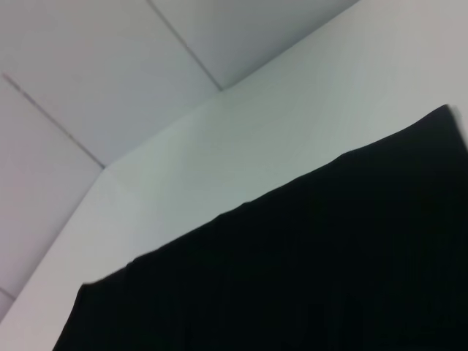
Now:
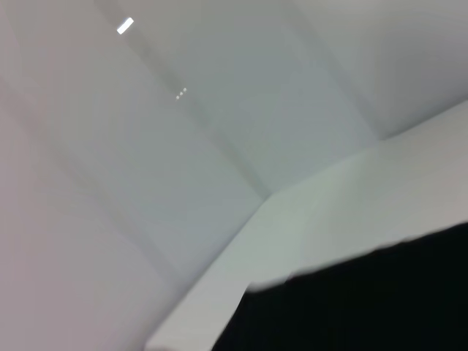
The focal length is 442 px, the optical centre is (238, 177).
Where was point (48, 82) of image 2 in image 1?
out of view
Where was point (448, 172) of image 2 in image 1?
[296, 112]
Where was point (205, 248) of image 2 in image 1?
[42, 219]
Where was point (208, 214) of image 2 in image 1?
[42, 178]
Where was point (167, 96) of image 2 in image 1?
out of view
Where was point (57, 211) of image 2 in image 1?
out of view
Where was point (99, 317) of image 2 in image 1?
out of view
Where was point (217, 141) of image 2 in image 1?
[44, 91]
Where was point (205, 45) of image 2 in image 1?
out of view
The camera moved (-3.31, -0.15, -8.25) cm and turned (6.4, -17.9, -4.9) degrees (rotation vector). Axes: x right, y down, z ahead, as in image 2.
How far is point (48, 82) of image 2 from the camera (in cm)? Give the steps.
Match in image 1: out of view, so can't triangulate
Depth by eye: about 102.4 cm
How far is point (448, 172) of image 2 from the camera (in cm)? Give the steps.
Match in image 1: (296, 112)
Lens distortion: small
With the camera's turn undone = (296, 112) rotated by (-6.4, 17.9, 4.9) degrees = (450, 170)
Shift in x = 450 - 448 = 2 px, too small to triangulate
Depth by eye: about 64.9 cm
